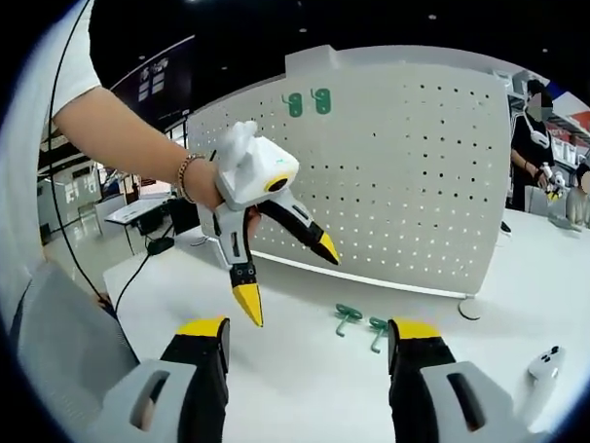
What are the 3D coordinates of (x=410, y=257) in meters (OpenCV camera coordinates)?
(0.189, 0.059, 0.296)

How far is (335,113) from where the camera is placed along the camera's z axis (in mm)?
285

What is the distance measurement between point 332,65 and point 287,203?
291.8cm

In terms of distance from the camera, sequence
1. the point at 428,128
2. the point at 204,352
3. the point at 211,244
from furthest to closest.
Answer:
the point at 211,244
the point at 428,128
the point at 204,352

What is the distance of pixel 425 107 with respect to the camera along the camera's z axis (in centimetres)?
21.1

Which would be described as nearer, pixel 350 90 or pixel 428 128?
pixel 428 128

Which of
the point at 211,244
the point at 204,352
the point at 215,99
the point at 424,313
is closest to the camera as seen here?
the point at 204,352

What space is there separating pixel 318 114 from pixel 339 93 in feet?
0.160

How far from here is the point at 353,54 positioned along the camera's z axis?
206.9cm

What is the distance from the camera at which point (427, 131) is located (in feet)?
0.731

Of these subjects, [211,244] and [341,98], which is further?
[211,244]

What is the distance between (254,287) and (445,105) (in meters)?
0.335

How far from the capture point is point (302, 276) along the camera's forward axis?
0.396 meters

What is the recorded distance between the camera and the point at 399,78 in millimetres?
214

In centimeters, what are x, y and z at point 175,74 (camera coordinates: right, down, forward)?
(-45.9, -55.5, 53.0)

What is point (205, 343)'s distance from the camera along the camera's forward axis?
0.252ft

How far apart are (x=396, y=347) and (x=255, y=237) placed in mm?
425

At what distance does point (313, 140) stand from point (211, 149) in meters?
0.279

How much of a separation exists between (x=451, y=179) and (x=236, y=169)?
0.916ft

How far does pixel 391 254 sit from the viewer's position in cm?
31.3

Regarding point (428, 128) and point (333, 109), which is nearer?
point (428, 128)

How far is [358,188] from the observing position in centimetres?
30.9

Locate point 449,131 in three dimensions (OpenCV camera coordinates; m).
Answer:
(0.211, -0.126, 0.205)
